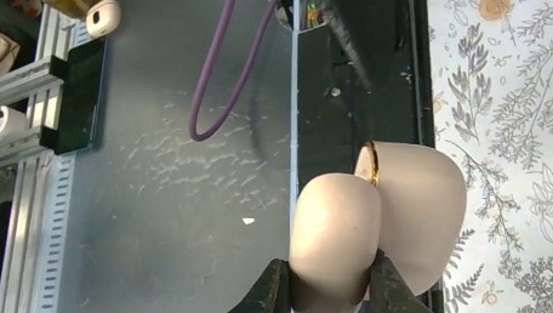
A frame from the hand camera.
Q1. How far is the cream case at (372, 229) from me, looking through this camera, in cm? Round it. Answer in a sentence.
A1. From the lens, the cream case at (372, 229) is about 13 cm away.

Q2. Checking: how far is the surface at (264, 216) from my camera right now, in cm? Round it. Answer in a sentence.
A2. Measured from the camera, the surface at (264, 216) is 52 cm away.

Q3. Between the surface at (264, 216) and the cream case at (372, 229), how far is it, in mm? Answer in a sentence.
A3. The cream case at (372, 229) and the surface at (264, 216) sit about 400 mm from each other.

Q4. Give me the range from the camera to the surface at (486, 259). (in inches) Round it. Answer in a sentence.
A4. The depth of the surface at (486, 259) is 16 in.

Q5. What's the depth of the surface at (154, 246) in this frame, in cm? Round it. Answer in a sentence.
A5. The surface at (154, 246) has a depth from the camera of 59 cm.

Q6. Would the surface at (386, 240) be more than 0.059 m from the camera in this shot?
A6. yes

